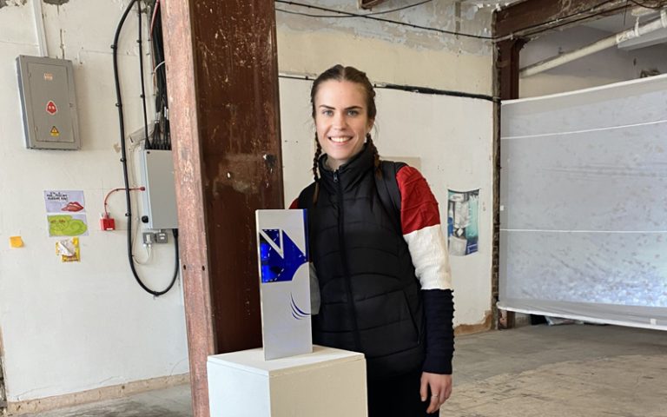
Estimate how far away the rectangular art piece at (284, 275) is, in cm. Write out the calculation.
Endpoints: (280, 209), (288, 357)
Real span ≈ 29.5 cm
Apparent span = √((288 - 280)² + (357 - 209)²) = 148 px
Focal length ≈ 490 px
Depth = focal length · real span / apparent span = 490 · 29.5 / 148 = 97.7 cm
